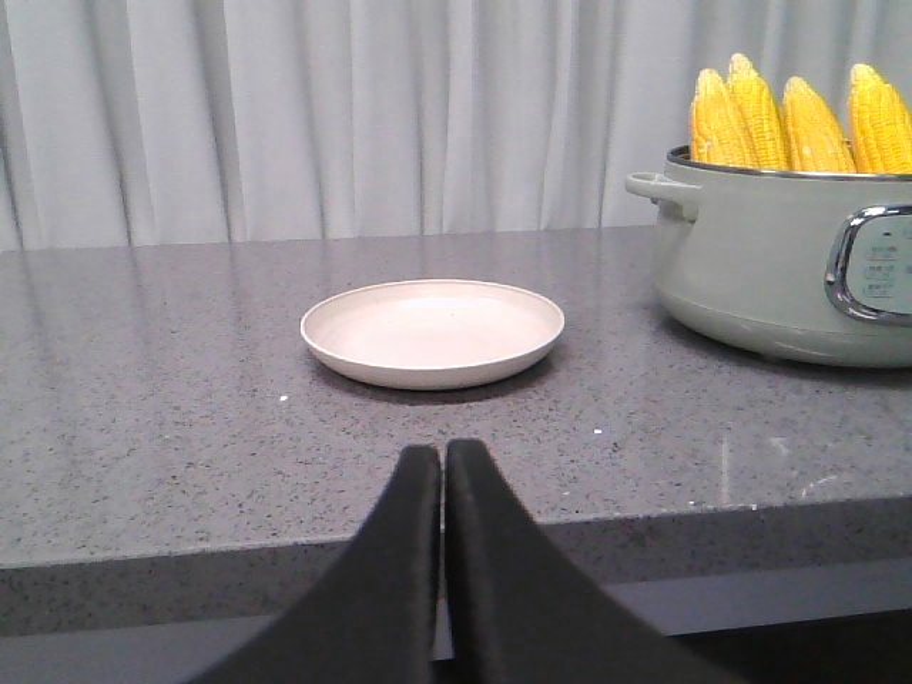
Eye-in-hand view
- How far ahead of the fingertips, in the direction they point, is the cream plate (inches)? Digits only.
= 16.4
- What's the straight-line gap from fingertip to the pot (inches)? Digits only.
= 16.1
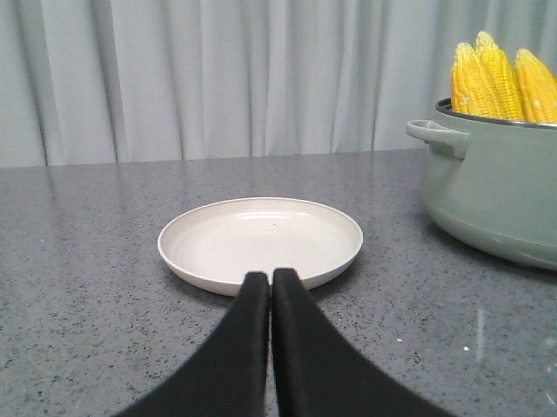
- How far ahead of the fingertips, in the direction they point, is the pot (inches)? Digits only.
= 9.9
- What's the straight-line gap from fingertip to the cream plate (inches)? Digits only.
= 13.3
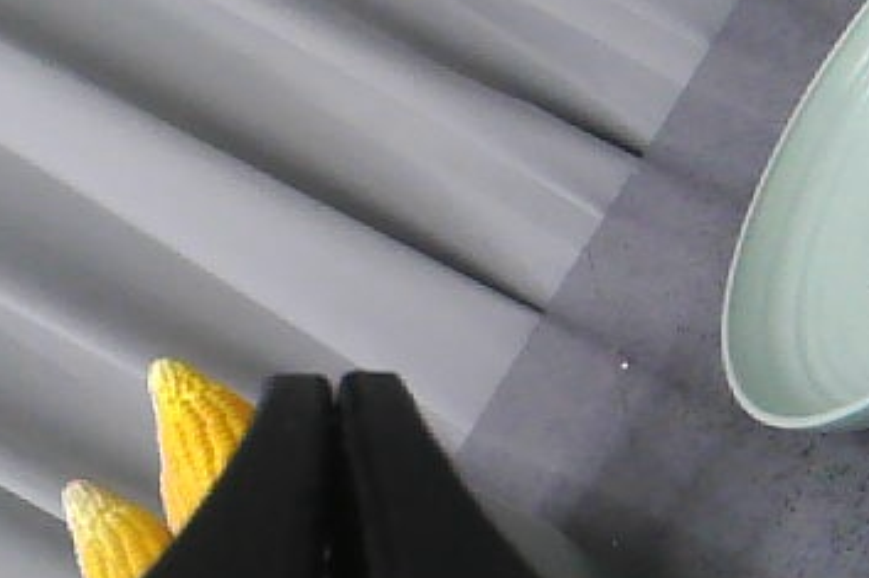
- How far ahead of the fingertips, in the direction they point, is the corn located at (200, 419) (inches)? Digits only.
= 11.9
